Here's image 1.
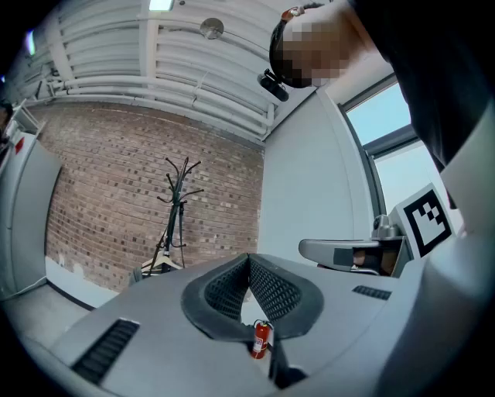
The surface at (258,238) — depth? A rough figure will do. approx. 1.4 meters
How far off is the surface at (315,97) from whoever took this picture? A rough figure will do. approx. 1.0 meters
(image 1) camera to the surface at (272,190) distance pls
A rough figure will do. approx. 1.4 meters
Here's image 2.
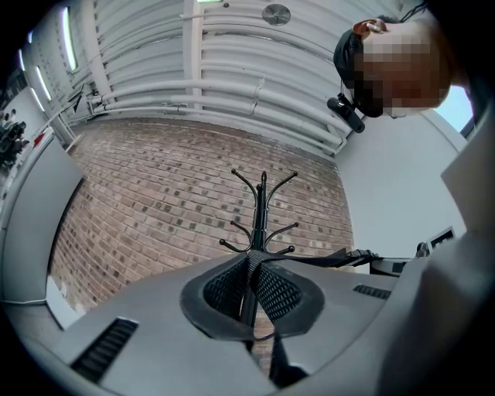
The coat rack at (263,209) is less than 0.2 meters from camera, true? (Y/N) N
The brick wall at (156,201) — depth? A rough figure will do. approx. 0.7 meters
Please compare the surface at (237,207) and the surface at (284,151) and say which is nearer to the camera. the surface at (237,207)
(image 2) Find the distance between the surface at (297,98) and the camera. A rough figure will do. approx. 1.0 meters
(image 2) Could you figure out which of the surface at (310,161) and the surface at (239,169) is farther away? the surface at (310,161)
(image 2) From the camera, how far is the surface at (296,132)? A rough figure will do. approx. 1.1 meters
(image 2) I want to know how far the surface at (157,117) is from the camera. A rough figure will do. approx. 1.1 meters
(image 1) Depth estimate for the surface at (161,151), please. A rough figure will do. approx. 1.1 meters
